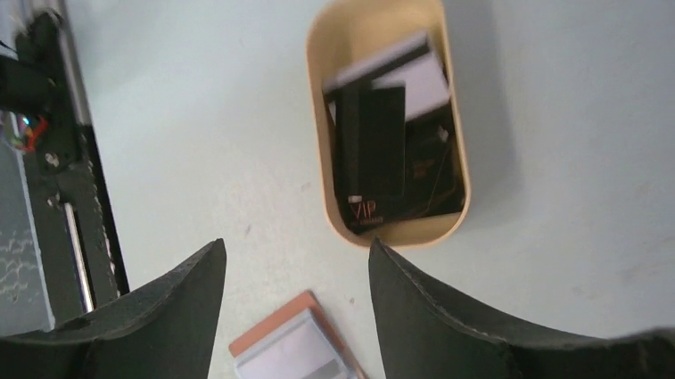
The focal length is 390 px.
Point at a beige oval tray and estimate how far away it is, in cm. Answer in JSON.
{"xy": [368, 20], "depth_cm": 30.5}
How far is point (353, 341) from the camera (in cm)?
32.1
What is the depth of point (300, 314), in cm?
33.0
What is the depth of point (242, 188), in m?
0.365
